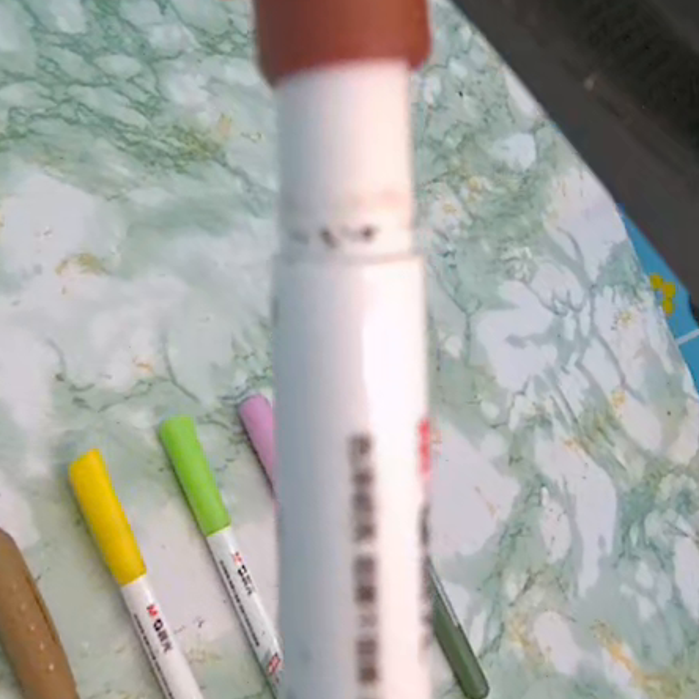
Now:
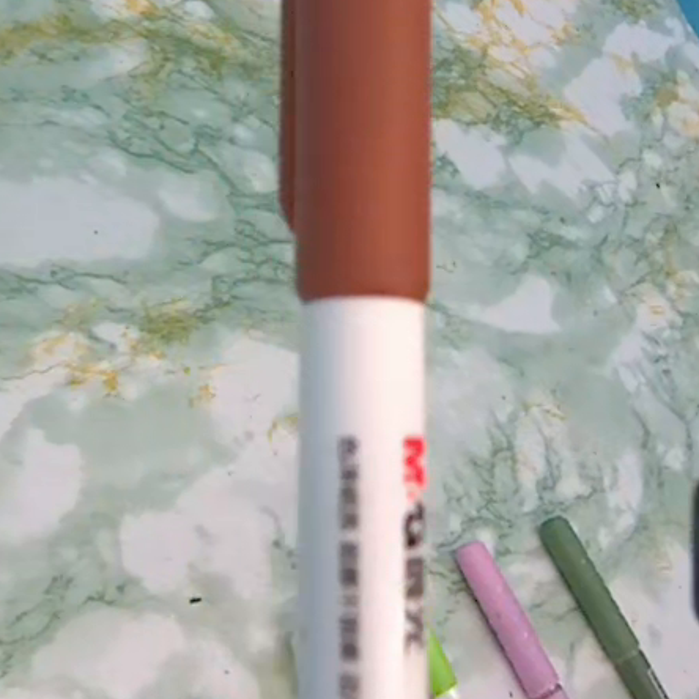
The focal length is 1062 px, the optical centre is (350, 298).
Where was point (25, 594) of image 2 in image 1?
out of view
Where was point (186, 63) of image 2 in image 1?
out of view
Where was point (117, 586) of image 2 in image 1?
out of view
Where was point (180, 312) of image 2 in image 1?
out of view
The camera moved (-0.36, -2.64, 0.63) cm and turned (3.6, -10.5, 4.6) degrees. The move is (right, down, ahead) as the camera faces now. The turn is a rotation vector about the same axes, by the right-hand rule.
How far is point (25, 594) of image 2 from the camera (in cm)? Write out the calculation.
In image 1: out of view, so can't triangulate
Estimated depth: about 31.3 cm
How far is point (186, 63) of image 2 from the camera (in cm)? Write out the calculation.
In image 1: out of view, so can't triangulate
Estimated depth: about 46.4 cm
